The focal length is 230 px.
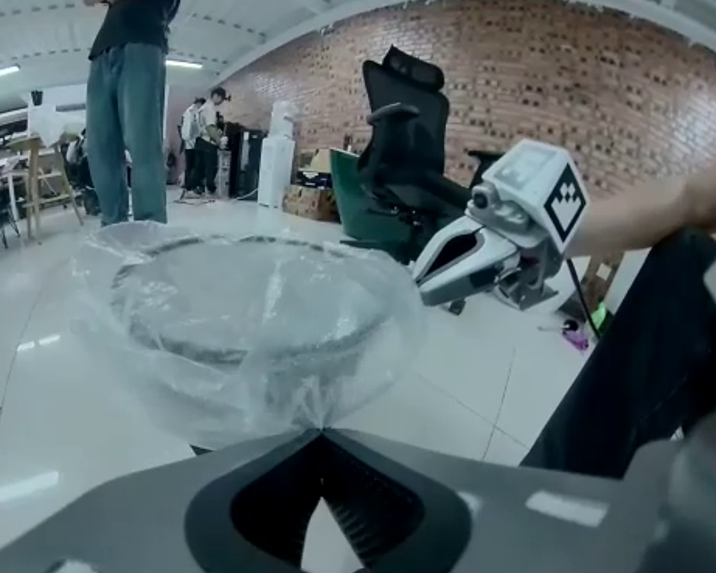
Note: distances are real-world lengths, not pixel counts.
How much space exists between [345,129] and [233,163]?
6.585ft

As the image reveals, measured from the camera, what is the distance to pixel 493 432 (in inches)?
15.71

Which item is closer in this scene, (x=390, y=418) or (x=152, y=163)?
(x=390, y=418)

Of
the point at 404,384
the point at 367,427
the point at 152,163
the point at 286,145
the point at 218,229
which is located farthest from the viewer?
the point at 286,145

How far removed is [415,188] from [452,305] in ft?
1.479

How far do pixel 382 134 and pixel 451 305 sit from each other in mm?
675

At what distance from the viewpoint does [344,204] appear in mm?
1796

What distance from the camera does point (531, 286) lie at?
235 mm

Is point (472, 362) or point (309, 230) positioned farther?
point (309, 230)

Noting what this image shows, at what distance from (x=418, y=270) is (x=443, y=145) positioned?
1212 mm

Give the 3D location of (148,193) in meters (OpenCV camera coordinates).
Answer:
(-0.880, -0.442, 0.762)

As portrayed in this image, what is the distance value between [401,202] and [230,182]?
3.510 metres

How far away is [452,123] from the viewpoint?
69.15 inches

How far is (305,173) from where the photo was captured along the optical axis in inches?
88.94

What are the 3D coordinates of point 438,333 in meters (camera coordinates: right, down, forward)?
(0.261, 0.144, 0.732)

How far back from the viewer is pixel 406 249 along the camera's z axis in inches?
43.70

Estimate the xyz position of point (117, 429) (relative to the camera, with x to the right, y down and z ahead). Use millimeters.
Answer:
(-362, 208, 202)

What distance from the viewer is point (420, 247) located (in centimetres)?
108.7

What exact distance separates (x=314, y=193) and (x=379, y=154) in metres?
1.567

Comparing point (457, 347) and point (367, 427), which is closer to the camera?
point (367, 427)

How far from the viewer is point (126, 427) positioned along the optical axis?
8.36 inches

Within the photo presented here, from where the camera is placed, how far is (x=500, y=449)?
1.183 feet

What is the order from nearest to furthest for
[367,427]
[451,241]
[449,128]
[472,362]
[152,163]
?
[451,241] → [367,427] → [472,362] → [152,163] → [449,128]
